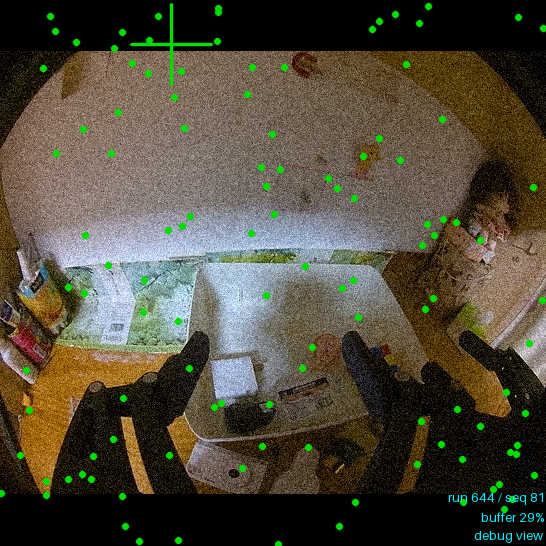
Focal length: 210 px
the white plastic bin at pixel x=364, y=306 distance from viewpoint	14.9 inches
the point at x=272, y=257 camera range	13.3 inches
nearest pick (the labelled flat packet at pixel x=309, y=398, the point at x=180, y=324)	The labelled flat packet at pixel x=309, y=398
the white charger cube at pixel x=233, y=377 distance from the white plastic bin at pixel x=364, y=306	10.8 inches
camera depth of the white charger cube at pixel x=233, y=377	9.3 inches
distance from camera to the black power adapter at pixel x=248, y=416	8.2 inches
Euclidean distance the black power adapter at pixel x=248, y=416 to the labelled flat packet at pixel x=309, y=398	3.0 inches
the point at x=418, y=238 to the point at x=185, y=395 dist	19.4 inches
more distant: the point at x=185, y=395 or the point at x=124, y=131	The point at x=124, y=131
